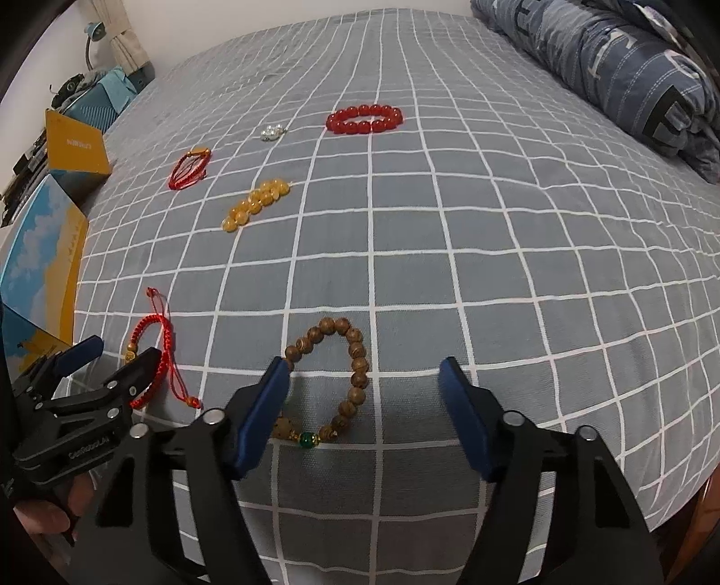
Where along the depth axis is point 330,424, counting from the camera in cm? roughly 12.2 cm
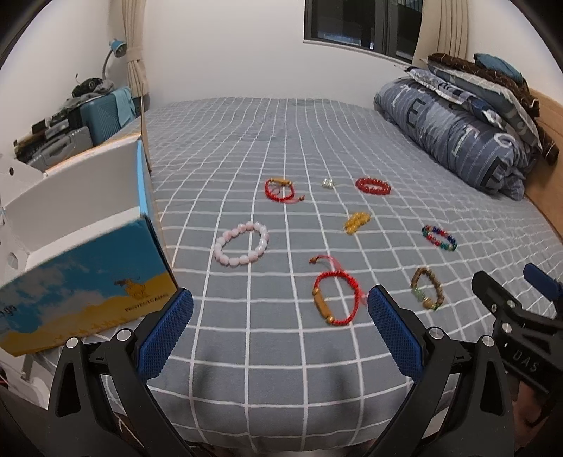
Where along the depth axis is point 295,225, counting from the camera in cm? roughly 31.2 cm
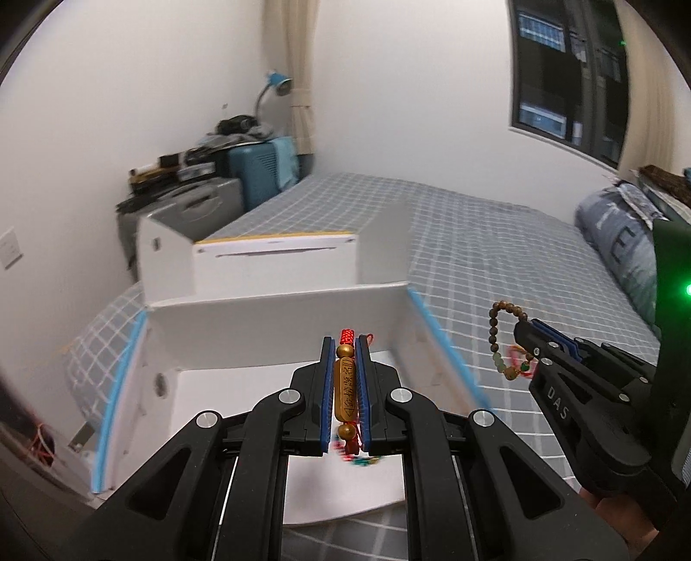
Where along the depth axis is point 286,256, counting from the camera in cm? roughly 52.3 cm
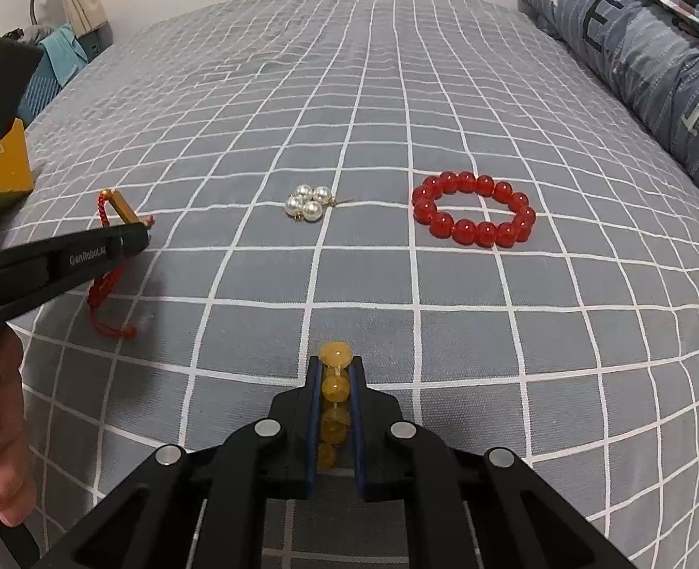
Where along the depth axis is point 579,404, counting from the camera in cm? roughly 11.6 cm
